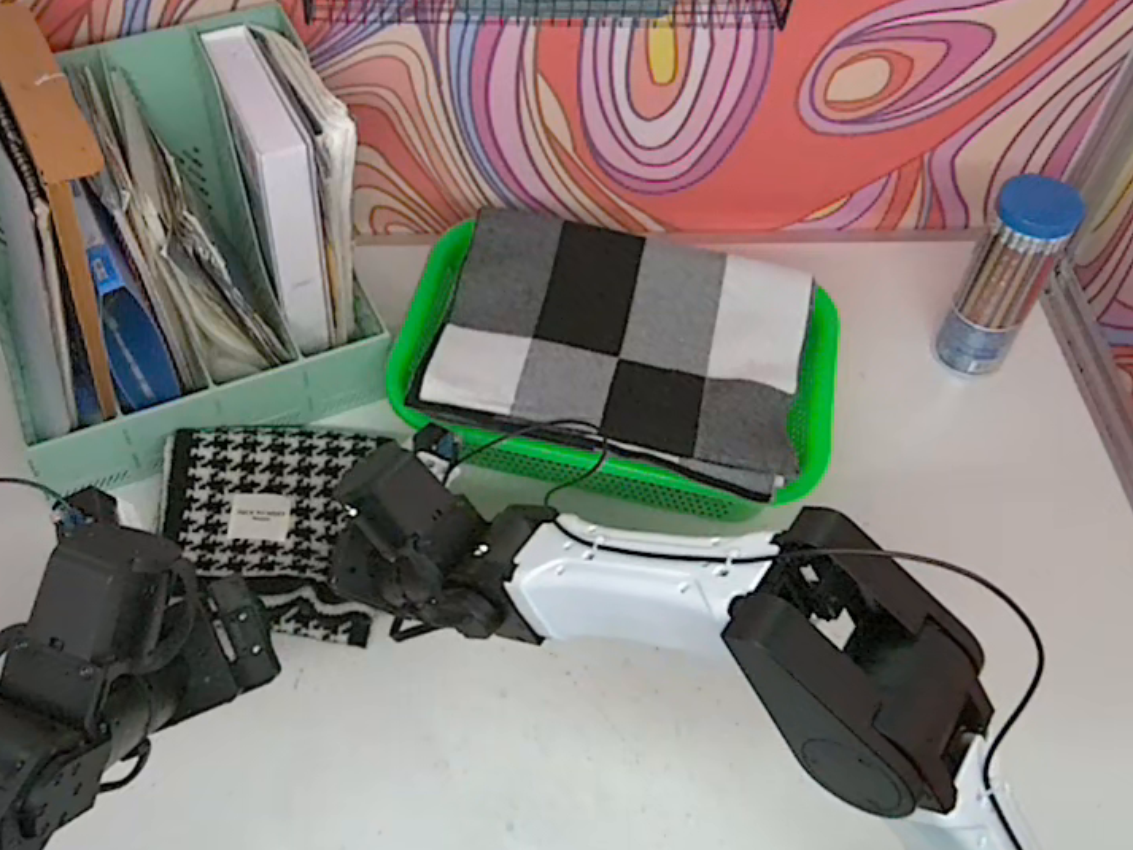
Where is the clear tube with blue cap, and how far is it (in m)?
(1036, 215), 0.980 m
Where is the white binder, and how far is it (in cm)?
(223, 336), 105.5 cm
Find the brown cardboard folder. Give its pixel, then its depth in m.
(69, 158), 0.812 m
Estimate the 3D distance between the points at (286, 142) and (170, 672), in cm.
45.3
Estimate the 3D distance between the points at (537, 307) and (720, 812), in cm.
43.0
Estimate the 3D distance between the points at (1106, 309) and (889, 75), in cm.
34.7
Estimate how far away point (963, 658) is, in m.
0.574
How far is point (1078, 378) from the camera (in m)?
1.129
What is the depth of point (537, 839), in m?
0.849
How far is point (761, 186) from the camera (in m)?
1.226
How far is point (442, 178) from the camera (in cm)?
121.2
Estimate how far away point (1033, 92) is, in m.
1.136
